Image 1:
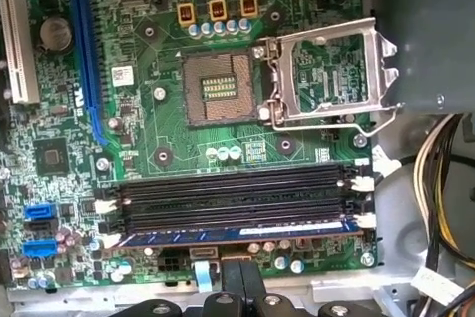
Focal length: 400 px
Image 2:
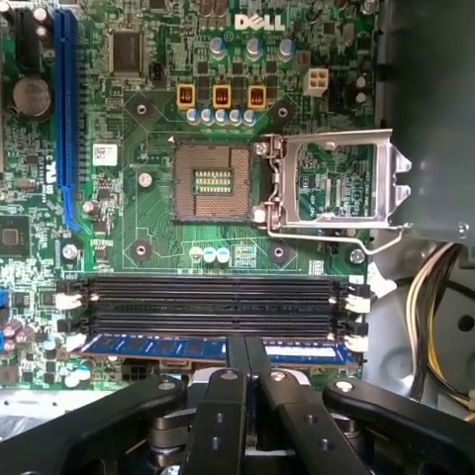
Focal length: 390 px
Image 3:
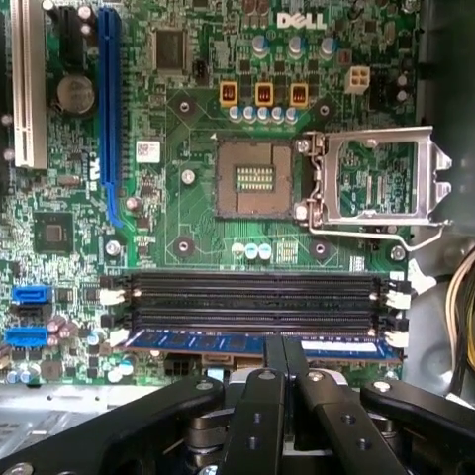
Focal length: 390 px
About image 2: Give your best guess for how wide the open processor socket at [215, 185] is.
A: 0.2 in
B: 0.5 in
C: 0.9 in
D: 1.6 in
D: 1.6 in
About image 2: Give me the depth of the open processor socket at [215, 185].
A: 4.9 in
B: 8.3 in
B: 8.3 in
